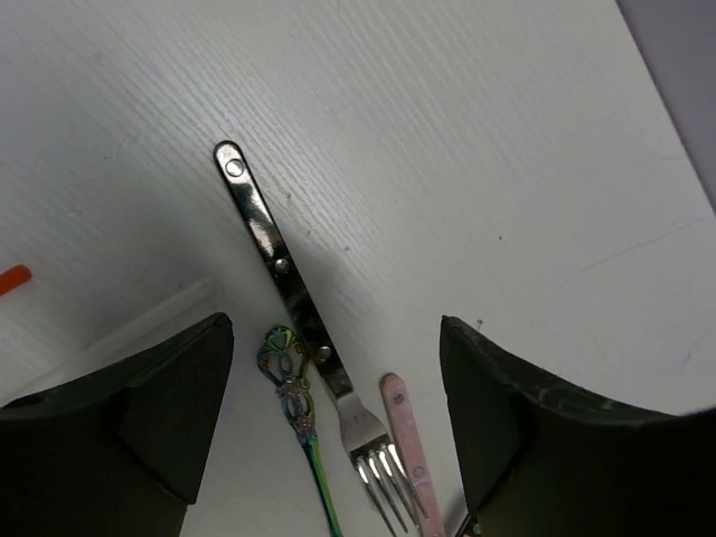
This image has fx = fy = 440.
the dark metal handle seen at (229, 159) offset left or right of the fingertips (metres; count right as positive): -0.046
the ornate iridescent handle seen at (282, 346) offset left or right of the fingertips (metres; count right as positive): -0.027
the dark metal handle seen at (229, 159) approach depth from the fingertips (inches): 2.8
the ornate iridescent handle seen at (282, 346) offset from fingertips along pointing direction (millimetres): 24
